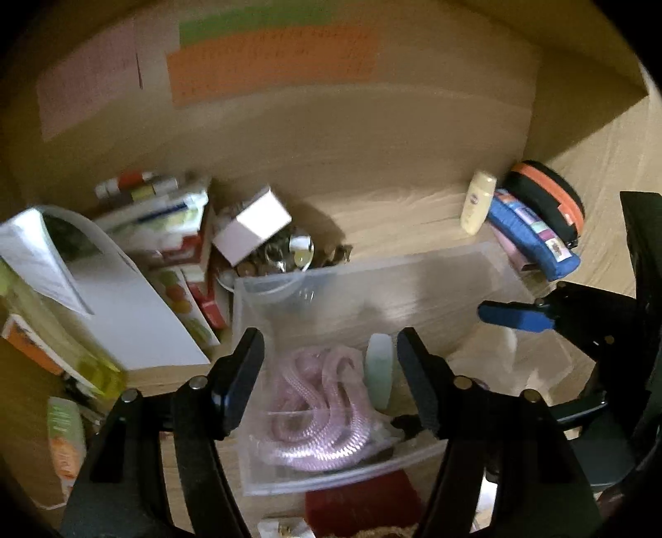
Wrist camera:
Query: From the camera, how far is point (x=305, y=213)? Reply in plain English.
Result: About 30.7 cm from the camera.
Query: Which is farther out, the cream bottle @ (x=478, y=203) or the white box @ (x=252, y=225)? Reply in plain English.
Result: The cream bottle is deeper.
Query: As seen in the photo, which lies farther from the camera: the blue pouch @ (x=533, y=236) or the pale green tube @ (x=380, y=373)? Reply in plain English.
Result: The blue pouch lies farther out.
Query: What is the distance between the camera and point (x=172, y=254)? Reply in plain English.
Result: 16.6 cm, roughly.
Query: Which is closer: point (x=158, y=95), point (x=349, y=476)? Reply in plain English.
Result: Point (x=349, y=476) is nearer the lens.
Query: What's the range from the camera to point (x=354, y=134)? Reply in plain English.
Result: Maybe 25.6 cm.
